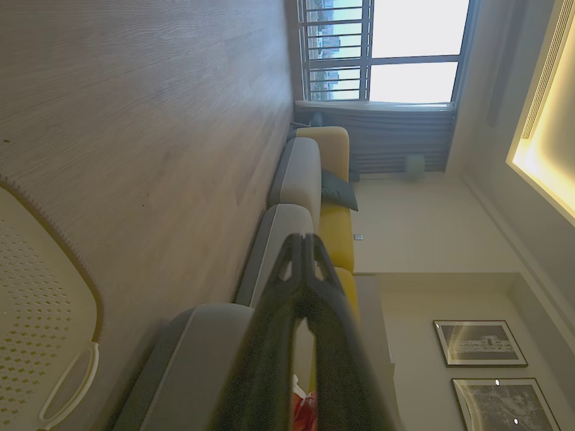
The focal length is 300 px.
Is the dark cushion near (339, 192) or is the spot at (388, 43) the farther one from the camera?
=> the spot at (388, 43)
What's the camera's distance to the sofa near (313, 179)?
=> 2.38 m
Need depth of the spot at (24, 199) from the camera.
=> 0.36 m
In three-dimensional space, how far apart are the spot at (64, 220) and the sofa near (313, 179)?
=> 1.93 m
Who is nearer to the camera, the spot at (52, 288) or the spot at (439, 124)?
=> the spot at (52, 288)
